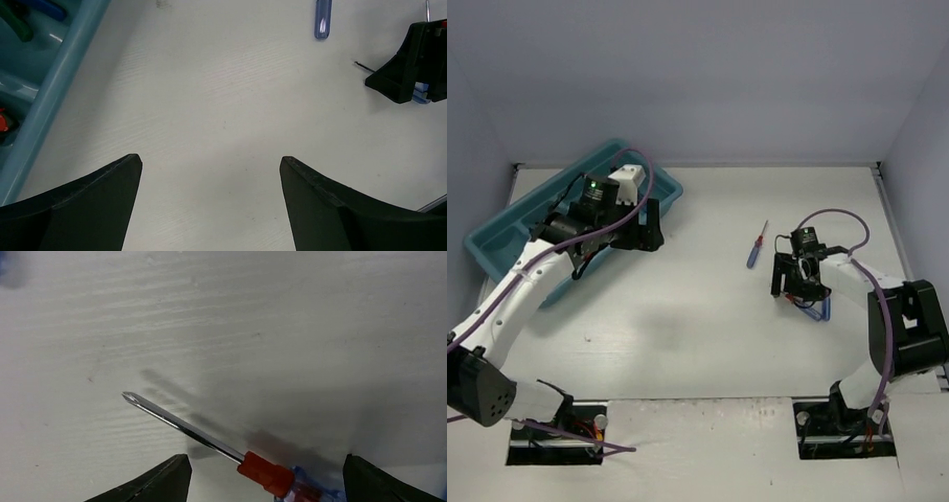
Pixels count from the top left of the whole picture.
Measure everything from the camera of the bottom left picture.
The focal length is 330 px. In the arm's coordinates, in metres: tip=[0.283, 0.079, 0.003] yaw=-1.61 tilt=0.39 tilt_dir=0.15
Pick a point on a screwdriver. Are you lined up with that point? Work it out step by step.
Screwdriver: pixel (285, 483)
Spot straight below the gripper: (265, 461)
Error right in the image ≈ 0.010 m
Error up in the image ≈ -0.001 m
Image right, in the arm's axes = (cos(yaw), sin(yaw)) = (cos(-1.61), sin(-1.61)) = (-0.039, -0.999)
Image up, in the arm's axes = (-sin(yaw), cos(yaw)) = (0.999, -0.039)
Move = error right × image right + error up × image up = 0.010 × (-0.039, -0.999) + (-0.001) × (0.999, -0.039) = (-0.001, -0.010) m
Target = tip + move = (0.283, 0.079) + (-0.001, -0.010) = (0.282, 0.069) m
Distance to move = √((-0.001)² + (-0.010)²) = 0.010 m
Lined up (within 0.02 m)? 0.010 < 0.02, so yes
